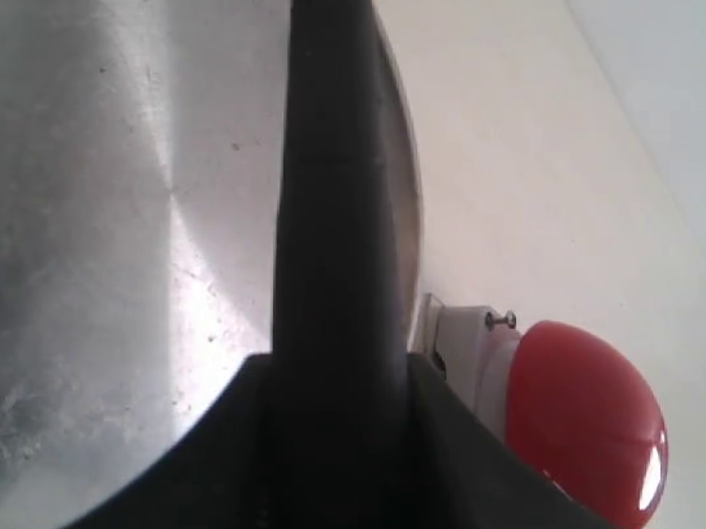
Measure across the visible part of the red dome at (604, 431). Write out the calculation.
Actual span ≈ 7.2 cm
Endpoints: (514, 361), (665, 479)
Apparent span = sqrt((665 - 514)^2 + (479 - 361)^2) = 192 px
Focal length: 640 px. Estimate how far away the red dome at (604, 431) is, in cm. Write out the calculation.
Depth = focal length * actual span / apparent span = 640 * 7.2 / 192 = 24.0 cm
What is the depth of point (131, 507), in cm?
6.8
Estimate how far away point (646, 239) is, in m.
0.572
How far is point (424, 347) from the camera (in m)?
0.261
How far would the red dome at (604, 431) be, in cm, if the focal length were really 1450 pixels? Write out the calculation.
Depth = focal length * actual span / apparent span = 1450 * 7.2 / 192 = 54.4 cm
